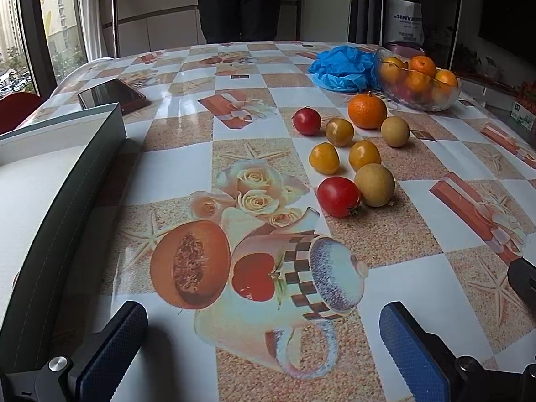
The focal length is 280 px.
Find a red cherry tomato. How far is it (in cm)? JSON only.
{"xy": [339, 198], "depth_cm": 14.5}
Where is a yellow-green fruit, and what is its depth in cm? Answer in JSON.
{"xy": [375, 181], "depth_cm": 14.9}
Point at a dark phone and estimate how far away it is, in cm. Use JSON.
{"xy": [113, 91], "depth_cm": 31.8}
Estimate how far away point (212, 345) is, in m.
0.105
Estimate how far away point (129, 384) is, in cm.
9.0
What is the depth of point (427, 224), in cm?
15.2
